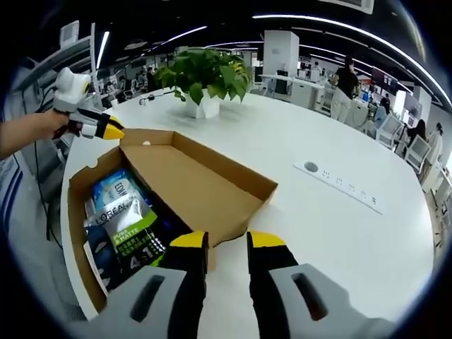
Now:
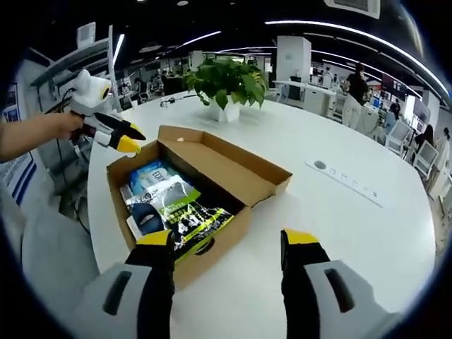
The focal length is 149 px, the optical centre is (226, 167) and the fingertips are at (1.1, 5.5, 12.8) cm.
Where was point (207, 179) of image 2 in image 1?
[160, 200]
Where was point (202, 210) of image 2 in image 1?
[156, 240]
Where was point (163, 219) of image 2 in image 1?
[115, 250]
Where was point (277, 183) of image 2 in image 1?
[261, 198]
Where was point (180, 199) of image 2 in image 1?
[134, 223]
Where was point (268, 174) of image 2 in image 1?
[248, 183]
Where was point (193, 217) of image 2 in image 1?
[146, 249]
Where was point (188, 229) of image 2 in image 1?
[141, 264]
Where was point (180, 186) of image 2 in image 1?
[136, 205]
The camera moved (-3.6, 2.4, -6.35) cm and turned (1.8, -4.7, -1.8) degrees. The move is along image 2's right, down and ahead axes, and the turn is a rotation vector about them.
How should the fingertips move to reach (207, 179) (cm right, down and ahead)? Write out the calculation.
Same point in image 1: (160, 200)
Lens distortion: too large to triangulate
Depth by eye ≈ 23.7 cm
Right of the camera = (x − centre x) × depth ÷ focal length = (207 − 226) × 23.7 ÷ 149 = -3.0 cm
Down from the camera = (y − centre y) × depth ÷ focal length = (179 − 167) × 23.7 ÷ 149 = 1.9 cm
From the fingertips = (right, down, depth) − fingertips = (-3.0, 1.9, 23.7) − (1.1, 5.5, 12.8) = (-4.1, -3.6, 10.9) cm
Would the fingertips close on that exact spot? no
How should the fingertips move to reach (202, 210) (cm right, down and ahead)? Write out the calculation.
Same point in image 1: (156, 240)
Lens distortion: too large to triangulate
Depth by eye ≈ 21.3 cm
Right of the camera ≈ -3.6 cm
Down from the camera ≈ 6.4 cm
From the fingertips = (right, down, depth) − fingertips = (-3.6, 6.4, 21.3) − (1.1, 5.5, 12.8) = (-4.7, 0.9, 8.5) cm
Would the fingertips close on that exact spot? no
